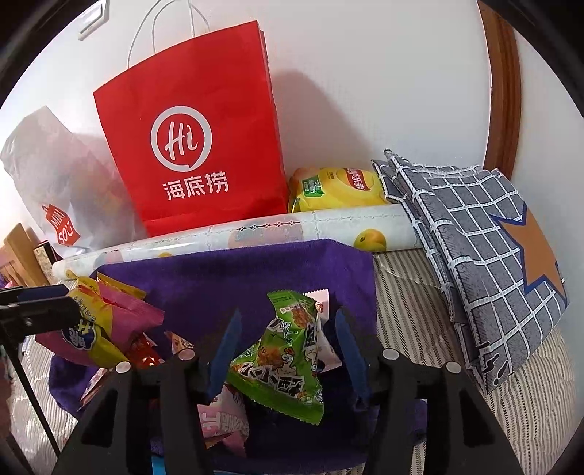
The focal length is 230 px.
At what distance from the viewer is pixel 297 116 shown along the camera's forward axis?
1.019 ft

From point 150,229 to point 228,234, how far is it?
160mm

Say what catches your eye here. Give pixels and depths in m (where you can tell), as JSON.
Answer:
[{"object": "green snack packet", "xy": [288, 354], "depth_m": 0.112}, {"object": "red paper bag", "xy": [196, 135], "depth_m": 0.214}, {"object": "patterned roll", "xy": [255, 234], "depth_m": 0.246}, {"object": "grey checked cloth", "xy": [485, 241]}, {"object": "yellow chip bag", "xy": [339, 186], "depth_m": 0.302}]

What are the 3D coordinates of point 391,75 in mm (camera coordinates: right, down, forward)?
(168, -291, 251)

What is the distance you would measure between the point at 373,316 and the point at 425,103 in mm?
374

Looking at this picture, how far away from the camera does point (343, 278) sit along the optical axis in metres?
0.201

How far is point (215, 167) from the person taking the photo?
24.2 centimetres

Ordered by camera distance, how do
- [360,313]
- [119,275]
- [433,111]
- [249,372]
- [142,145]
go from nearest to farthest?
[249,372]
[360,313]
[142,145]
[119,275]
[433,111]

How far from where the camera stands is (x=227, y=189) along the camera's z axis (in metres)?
0.261

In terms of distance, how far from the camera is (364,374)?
6.9 cm

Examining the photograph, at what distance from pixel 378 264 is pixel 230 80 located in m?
0.261

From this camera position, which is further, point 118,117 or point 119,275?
point 119,275

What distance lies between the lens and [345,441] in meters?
0.114

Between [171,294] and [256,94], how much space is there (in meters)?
0.242

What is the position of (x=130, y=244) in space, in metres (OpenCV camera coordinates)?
(-0.220, -0.014, 0.259)

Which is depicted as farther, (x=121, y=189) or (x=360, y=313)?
(x=121, y=189)

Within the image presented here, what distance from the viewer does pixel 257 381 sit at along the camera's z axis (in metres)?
0.118

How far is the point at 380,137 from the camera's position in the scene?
0.328m
